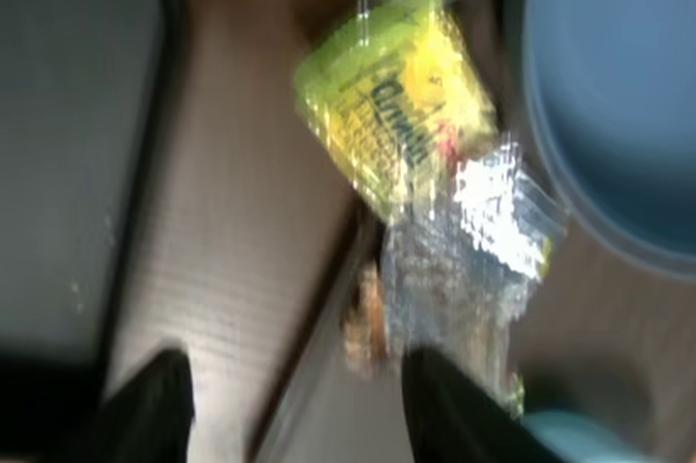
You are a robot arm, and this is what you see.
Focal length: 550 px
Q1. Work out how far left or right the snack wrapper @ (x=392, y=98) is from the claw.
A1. From here, 33 millimetres right.

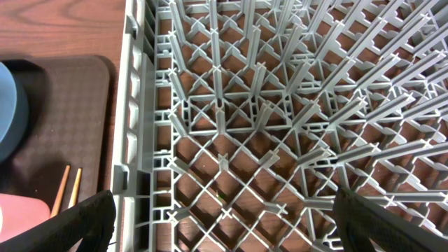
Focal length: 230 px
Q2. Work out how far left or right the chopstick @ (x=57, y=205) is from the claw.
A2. From here, 224 millimetres left.

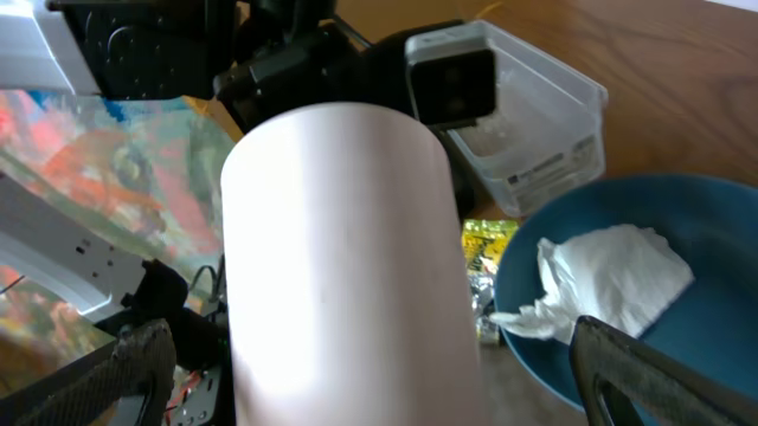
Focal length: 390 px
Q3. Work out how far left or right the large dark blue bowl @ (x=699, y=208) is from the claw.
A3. From here, 248 millimetres right.

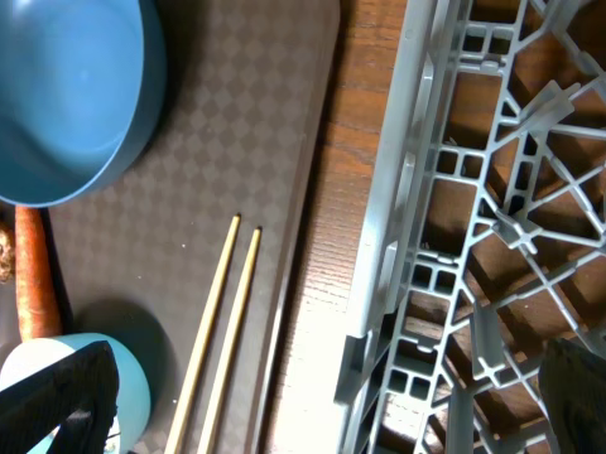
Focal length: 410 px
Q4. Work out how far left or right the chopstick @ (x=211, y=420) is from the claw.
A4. From here, 93 millimetres left.

